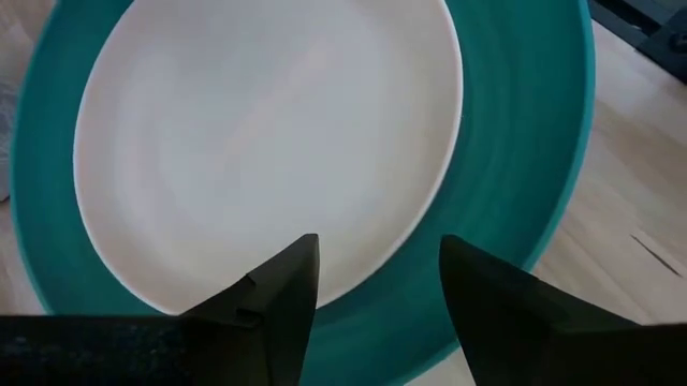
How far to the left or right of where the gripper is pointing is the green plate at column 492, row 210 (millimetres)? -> Right 49 mm
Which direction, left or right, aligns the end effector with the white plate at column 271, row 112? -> Left
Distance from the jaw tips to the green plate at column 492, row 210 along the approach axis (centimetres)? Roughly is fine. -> 3 cm
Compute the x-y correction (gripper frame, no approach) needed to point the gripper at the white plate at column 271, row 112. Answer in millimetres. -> Left 50 mm and up 34 mm
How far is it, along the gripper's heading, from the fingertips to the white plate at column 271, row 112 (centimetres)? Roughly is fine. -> 9 cm
